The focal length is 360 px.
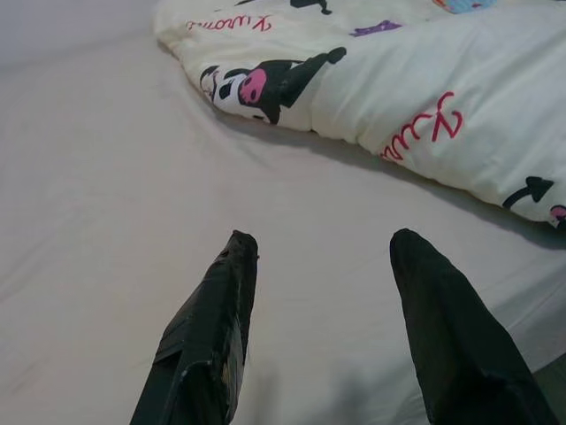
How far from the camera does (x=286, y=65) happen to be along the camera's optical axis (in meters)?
0.405

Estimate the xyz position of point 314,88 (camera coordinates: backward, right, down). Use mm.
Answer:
(-378, 31, -128)

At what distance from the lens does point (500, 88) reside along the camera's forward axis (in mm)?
311

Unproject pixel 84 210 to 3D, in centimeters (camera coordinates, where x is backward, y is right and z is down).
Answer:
(-39.9, -22.1, -0.1)

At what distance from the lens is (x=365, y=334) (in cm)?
26.5

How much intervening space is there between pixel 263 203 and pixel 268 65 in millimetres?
166

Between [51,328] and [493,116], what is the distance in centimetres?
41.7

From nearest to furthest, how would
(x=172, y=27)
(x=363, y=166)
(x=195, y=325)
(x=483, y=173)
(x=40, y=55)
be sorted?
(x=195, y=325) → (x=483, y=173) → (x=363, y=166) → (x=172, y=27) → (x=40, y=55)

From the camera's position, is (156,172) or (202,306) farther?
(156,172)

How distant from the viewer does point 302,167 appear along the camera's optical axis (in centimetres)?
39.9

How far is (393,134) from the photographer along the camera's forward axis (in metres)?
0.349

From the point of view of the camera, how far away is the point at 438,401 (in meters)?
0.073

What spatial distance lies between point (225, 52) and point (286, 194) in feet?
0.829

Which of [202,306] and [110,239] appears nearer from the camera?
[202,306]

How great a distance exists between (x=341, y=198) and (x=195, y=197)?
154 mm

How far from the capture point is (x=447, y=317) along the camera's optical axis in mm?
70

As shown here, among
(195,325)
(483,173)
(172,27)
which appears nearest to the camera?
(195,325)

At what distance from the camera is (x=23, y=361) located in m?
0.283

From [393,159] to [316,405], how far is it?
23.6 cm

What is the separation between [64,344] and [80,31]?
76.8 centimetres

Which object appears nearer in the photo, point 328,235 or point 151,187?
point 328,235

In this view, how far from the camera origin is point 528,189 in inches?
11.38

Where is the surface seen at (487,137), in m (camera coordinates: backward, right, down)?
(-0.314, 0.177, -0.064)
